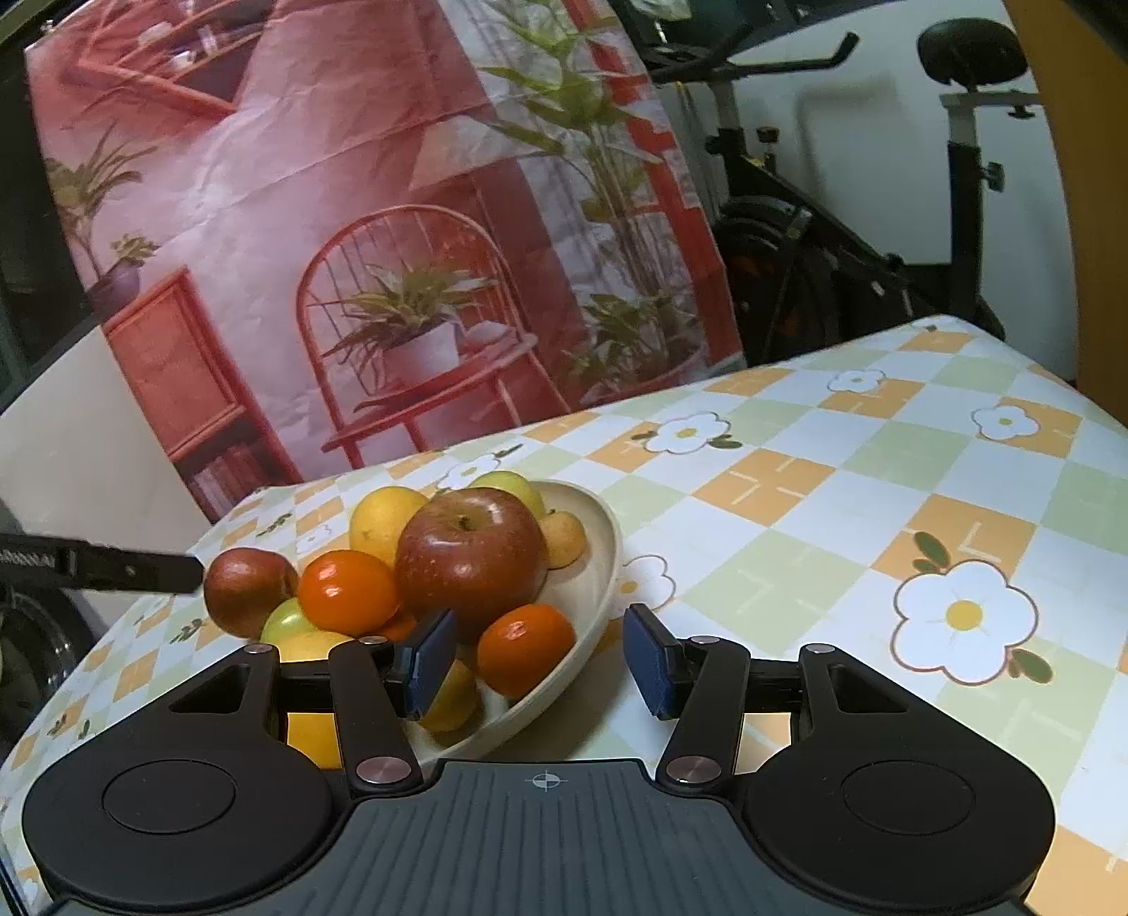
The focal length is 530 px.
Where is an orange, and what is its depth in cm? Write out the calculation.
Location: (526, 648)
Edges: (496, 621), (550, 675)
Span in the image = sqrt((550 - 496)^2 + (675 - 621)^2) = 76 px
Physical span: about 2.6 cm
Distance from the camera = focal length * physical span / span in the image = 530 * 2.6 / 76 = 18.1 cm
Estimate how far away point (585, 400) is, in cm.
109.6
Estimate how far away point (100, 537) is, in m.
1.009
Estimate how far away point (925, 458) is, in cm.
20.4
